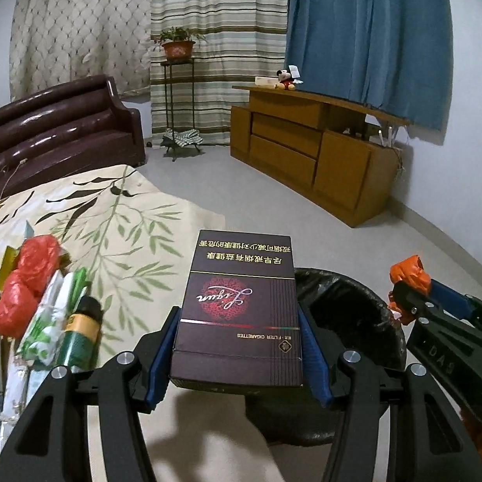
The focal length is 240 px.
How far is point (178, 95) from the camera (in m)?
1.886
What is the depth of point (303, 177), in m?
1.457
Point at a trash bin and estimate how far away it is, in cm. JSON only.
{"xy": [341, 305], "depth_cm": 33.0}
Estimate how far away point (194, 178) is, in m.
1.730
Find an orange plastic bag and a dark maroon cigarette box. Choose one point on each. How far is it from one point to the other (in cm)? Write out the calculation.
Orange plastic bag: at (408, 272), depth ~ 15.2 cm
Dark maroon cigarette box: at (237, 337), depth ~ 9.6 cm
Offset across the image ~ 13.5 cm
Depth offset = 15.2 - 9.6 = 5.6 cm
Straight-line distance = sqrt(offset across the image**2 + depth offset**2) = sqrt(13.5**2 + 5.6**2) = 14.6 cm
